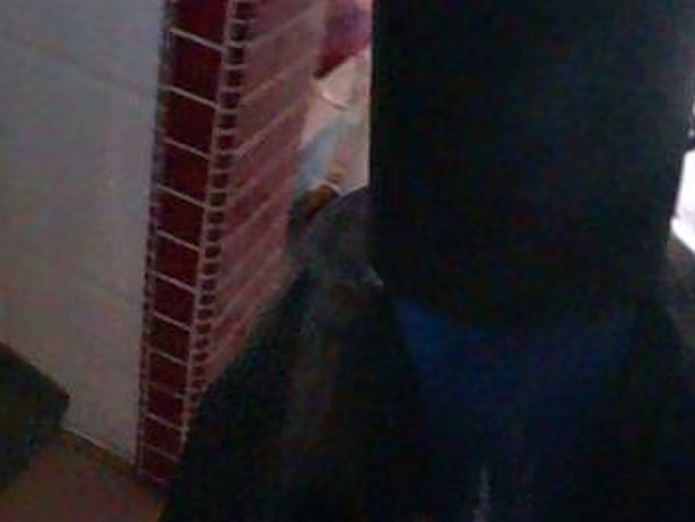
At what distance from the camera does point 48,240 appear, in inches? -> 32.1 inches
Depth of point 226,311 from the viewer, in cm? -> 81.5 centimeters
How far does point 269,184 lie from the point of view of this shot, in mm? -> 785 millimeters
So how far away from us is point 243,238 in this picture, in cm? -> 77.8 centimeters
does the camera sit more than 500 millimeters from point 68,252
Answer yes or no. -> yes
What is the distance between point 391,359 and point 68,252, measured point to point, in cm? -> 79.4 centimeters
